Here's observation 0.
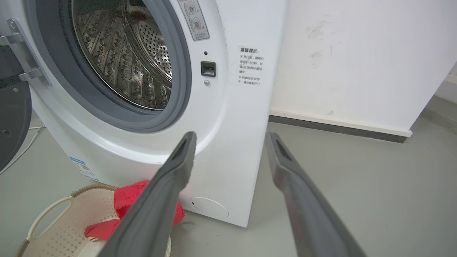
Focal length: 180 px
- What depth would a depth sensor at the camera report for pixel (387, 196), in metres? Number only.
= 0.604
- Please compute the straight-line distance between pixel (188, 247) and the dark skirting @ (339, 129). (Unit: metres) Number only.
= 0.849
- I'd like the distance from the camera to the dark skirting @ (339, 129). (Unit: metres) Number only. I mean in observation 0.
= 0.878
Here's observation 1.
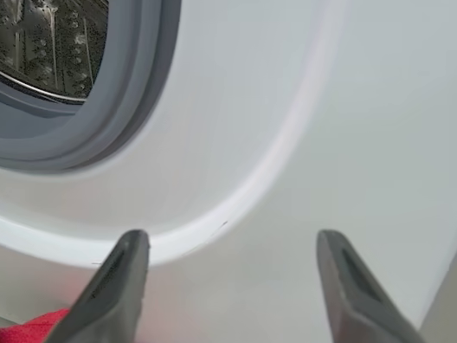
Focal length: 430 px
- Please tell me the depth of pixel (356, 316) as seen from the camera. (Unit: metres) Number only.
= 0.080
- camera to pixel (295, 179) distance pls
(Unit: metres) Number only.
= 0.198
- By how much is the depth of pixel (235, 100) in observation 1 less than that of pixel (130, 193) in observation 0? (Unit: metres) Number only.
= 0.227
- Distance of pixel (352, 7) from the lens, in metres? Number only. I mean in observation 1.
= 0.144
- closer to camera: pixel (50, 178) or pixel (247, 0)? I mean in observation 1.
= pixel (247, 0)
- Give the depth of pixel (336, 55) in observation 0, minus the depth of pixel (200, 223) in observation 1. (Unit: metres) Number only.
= 0.438
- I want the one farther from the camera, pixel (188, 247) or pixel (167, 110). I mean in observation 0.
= pixel (188, 247)
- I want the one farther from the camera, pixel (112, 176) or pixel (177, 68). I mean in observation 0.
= pixel (112, 176)
